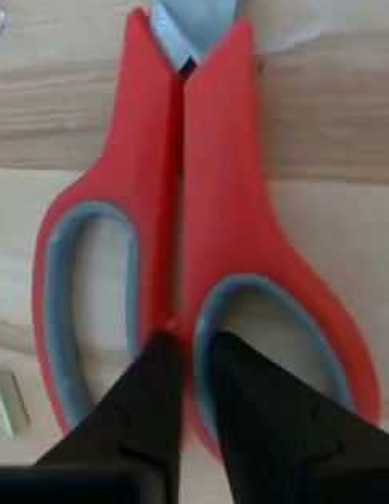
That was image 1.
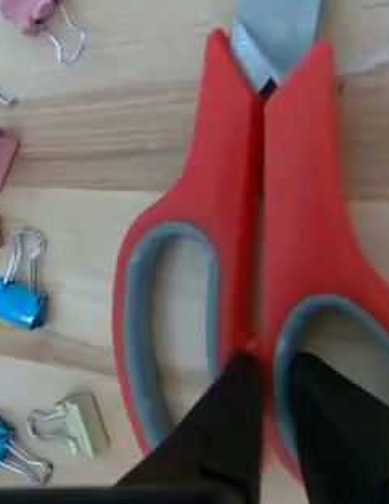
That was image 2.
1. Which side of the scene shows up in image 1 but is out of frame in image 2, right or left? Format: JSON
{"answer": "right"}
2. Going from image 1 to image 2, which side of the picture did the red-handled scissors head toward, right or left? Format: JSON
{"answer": "right"}
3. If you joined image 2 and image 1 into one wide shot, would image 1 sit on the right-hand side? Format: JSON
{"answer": "yes"}
